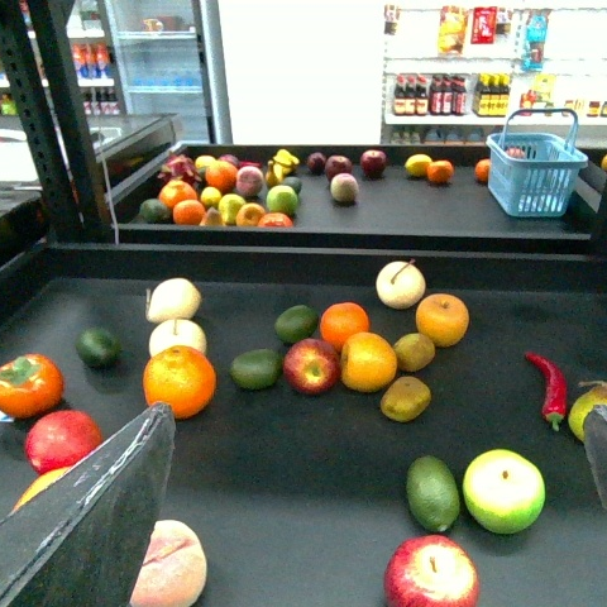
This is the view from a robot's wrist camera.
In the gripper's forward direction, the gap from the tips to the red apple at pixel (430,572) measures 0.18 m.
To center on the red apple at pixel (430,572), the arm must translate right.
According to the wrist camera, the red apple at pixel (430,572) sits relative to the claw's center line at 0.34 m down.
